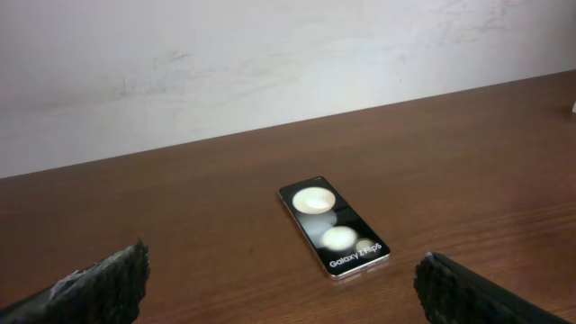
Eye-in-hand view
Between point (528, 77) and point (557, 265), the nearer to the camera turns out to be point (557, 265).
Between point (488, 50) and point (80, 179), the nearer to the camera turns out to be point (80, 179).
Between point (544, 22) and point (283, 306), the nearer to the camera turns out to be point (283, 306).
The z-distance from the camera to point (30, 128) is 52.9 cm.
